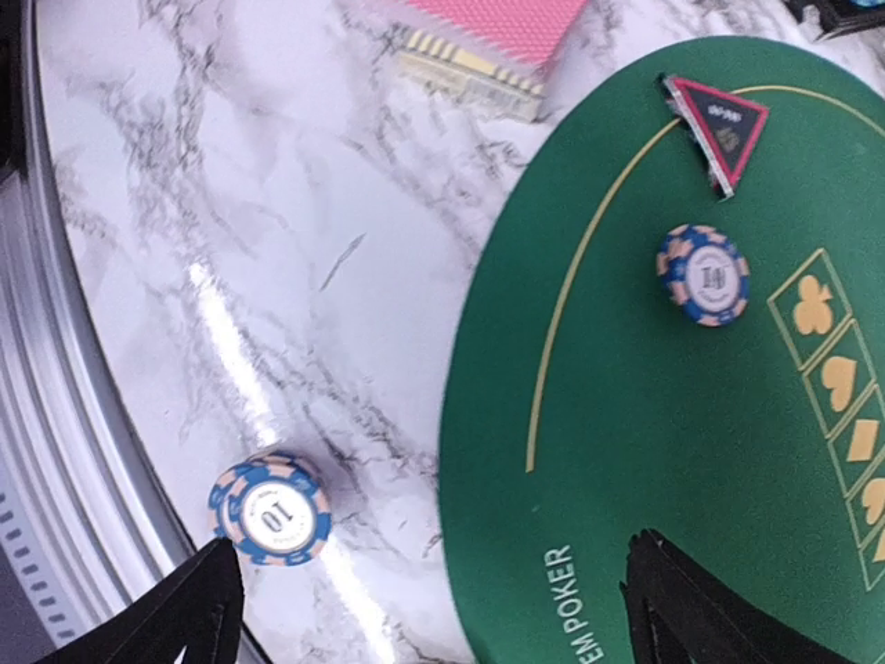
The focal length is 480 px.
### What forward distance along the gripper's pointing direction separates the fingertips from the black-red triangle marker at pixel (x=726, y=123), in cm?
Depth-wise, along the approach, the black-red triangle marker at pixel (x=726, y=123) lies in front of the fingers by 15.0cm.

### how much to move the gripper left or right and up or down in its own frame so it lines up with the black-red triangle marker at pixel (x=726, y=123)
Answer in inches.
The sideways and vertical offset from the gripper's axis to the black-red triangle marker at pixel (x=726, y=123) is 5.7in to the right and 3.7in up.

